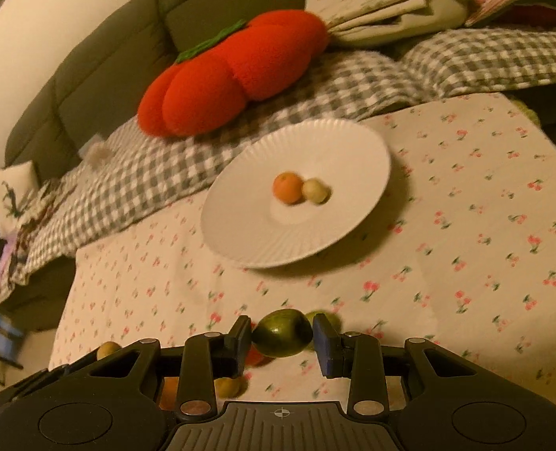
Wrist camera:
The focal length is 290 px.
How far away does the surface at 362,89 sit from the point where this was shot? Reply in plain English.
The depth is 366mm.
How far away does the surface at 429,140 sit from the point where this was shot? Reply in plain English.
The depth is 303mm.
How far away does the surface at 521,176 sit from the point where this was shot? Reply in plain English.
The depth is 215mm.
How far away does the surface at 217,261 sit from the point where this was shot? Reply in plain English.
The depth is 330mm.
How far away does the surface at 231,41 sit from the point where this was shot? Reply in plain English.
The depth is 379mm.
